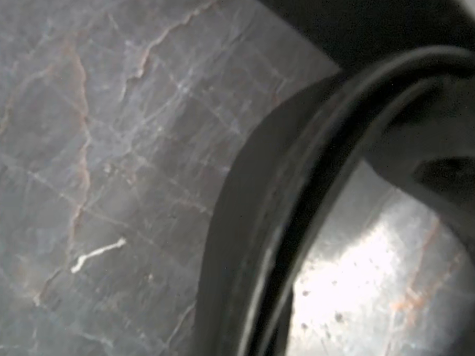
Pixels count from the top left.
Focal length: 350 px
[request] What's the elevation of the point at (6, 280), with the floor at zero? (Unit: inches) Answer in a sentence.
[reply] It's 0.0 in up.
